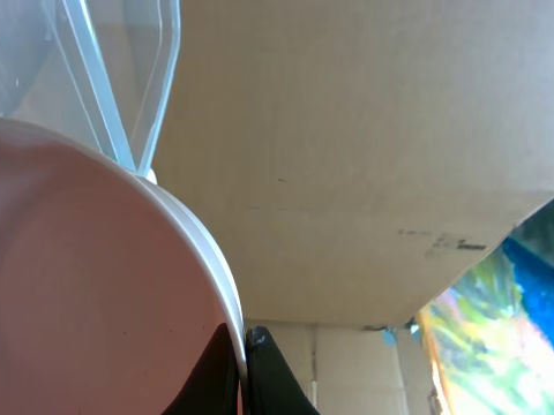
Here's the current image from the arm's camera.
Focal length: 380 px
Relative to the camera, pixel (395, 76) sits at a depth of 55.5 cm.
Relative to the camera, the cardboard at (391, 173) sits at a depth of 72.1 cm.
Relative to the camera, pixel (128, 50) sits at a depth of 30.5 cm.
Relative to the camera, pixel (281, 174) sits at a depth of 72.0 cm.
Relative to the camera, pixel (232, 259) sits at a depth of 99.3 cm.
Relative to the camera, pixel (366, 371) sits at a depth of 135.4 cm.
